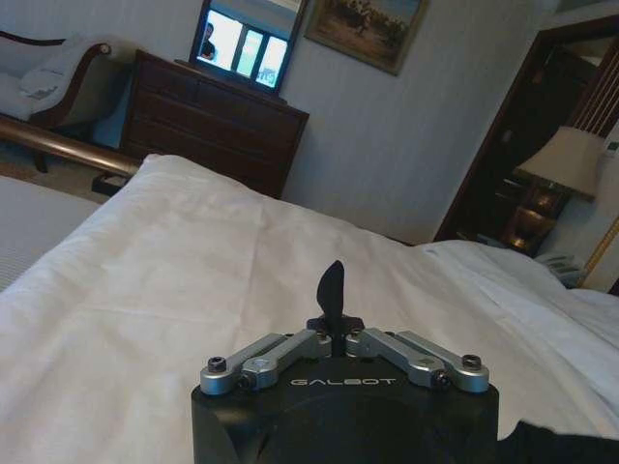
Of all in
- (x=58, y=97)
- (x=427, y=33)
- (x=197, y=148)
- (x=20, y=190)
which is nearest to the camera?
(x=20, y=190)

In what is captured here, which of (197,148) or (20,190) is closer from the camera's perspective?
(20,190)

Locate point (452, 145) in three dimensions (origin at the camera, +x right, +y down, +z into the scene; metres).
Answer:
(1.227, -0.800, 3.330)

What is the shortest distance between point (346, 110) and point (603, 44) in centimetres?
179.3

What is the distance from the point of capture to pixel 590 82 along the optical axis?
2.362 m

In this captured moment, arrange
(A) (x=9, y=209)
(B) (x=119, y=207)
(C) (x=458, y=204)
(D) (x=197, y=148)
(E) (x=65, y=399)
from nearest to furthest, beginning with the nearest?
(E) (x=65, y=399) → (B) (x=119, y=207) → (A) (x=9, y=209) → (D) (x=197, y=148) → (C) (x=458, y=204)

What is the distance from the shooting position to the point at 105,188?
2.321 m

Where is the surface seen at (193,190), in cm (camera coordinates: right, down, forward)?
(-31.1, -12.2, 100.9)

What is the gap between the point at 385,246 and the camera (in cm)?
126.2

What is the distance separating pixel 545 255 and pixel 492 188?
55.58 inches

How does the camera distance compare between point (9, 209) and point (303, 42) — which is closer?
point (9, 209)

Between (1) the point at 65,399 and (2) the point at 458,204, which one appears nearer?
(1) the point at 65,399

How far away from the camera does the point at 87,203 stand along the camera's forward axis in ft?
3.761

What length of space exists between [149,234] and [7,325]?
1.058 ft

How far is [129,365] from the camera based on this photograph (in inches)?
16.26

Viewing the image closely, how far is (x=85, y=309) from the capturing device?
475 mm

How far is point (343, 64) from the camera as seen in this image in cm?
297.9

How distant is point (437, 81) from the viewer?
3.113 metres

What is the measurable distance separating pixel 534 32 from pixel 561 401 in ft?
11.057

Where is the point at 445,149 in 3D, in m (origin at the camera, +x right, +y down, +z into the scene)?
(1.169, -0.767, 3.333)

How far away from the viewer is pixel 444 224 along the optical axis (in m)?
3.494

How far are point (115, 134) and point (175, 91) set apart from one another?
0.783 metres

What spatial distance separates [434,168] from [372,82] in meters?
0.935
